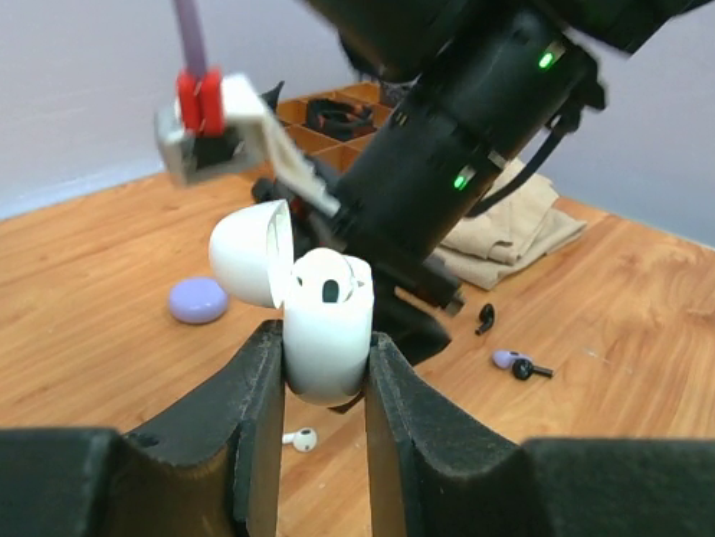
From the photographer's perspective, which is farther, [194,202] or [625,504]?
[194,202]

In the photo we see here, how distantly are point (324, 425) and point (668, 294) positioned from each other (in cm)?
38.7

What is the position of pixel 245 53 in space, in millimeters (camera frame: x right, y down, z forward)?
(-154, -294, 763)

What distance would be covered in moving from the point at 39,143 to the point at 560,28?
1.864 feet

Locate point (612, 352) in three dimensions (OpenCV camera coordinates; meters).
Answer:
(0.213, 0.070, 0.481)

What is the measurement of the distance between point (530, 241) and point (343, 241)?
40.5 centimetres

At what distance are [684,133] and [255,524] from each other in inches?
30.82

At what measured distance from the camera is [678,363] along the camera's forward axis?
0.48 meters

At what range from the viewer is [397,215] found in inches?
9.62

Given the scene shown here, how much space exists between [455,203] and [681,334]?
37.2 centimetres

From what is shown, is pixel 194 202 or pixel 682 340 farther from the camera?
pixel 194 202

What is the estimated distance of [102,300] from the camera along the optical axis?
1.548ft

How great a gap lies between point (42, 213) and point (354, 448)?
17.26 inches

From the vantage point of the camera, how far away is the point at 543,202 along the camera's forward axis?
0.64m

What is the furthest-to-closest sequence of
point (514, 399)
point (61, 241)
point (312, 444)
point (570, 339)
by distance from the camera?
1. point (61, 241)
2. point (570, 339)
3. point (514, 399)
4. point (312, 444)

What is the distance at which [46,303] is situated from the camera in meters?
0.46

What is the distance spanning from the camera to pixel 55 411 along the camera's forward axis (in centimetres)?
36.6

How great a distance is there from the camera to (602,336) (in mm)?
498

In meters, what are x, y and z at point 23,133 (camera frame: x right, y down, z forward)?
(-0.355, -0.144, 0.576)

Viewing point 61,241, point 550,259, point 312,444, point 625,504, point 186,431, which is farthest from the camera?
point 550,259

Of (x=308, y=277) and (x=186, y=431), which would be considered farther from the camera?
(x=308, y=277)

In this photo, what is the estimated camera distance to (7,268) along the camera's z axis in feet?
1.62

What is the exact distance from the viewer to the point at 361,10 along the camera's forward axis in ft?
0.69
